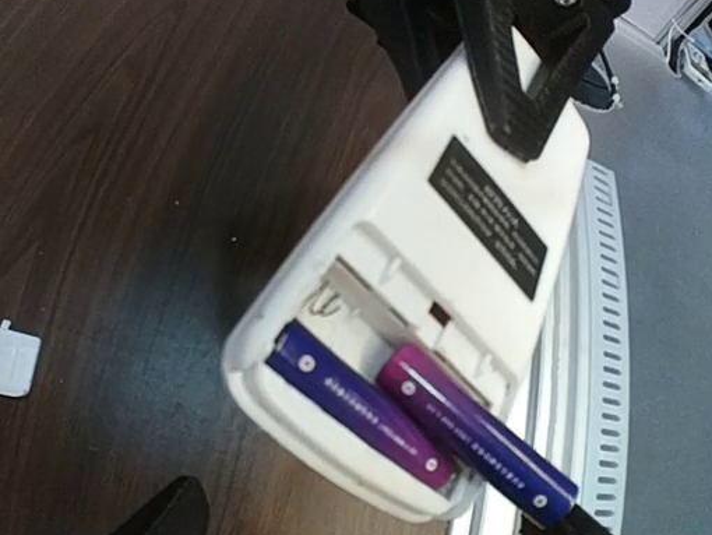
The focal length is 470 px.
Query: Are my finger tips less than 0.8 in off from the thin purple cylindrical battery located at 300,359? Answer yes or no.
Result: no
